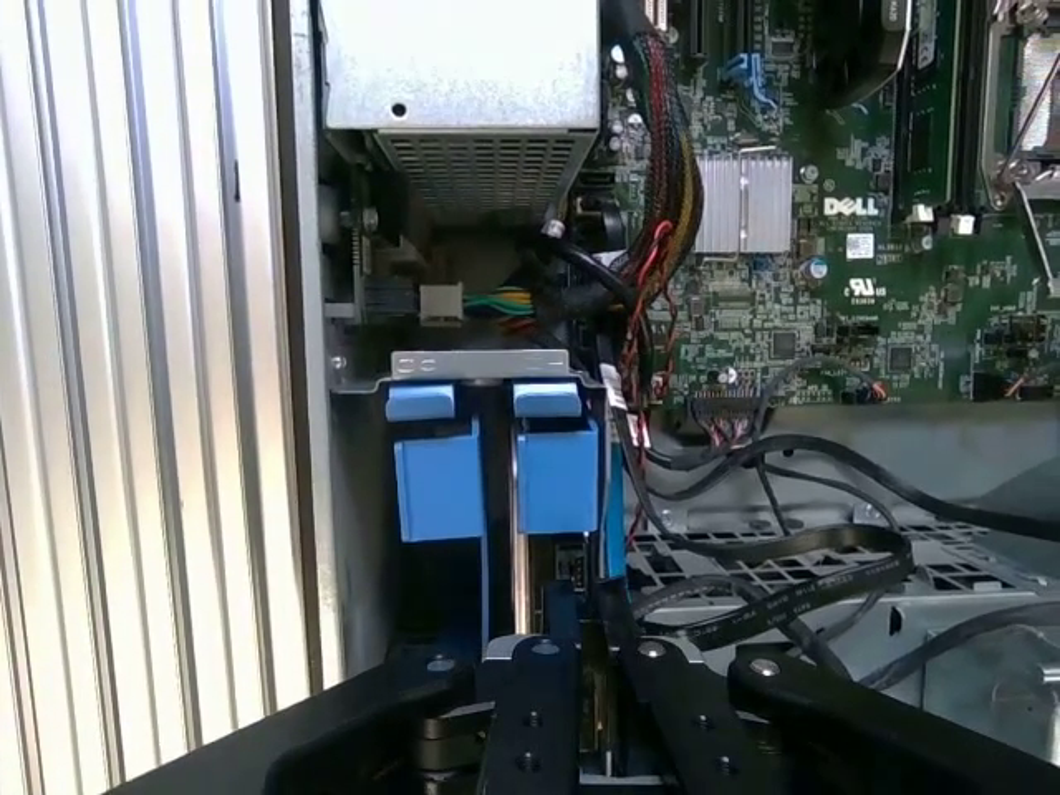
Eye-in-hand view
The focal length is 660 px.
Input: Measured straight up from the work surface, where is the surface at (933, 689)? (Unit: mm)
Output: 99 mm.
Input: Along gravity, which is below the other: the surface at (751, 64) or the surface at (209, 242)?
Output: The surface at (209, 242).
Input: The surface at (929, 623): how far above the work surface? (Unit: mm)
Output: 94 mm.
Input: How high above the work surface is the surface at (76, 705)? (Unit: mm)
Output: 0 mm.
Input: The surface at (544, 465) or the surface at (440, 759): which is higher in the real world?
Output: The surface at (440, 759).
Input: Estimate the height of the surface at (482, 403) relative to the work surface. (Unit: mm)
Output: 141 mm.
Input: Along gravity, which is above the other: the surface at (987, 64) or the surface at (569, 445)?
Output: The surface at (569, 445).
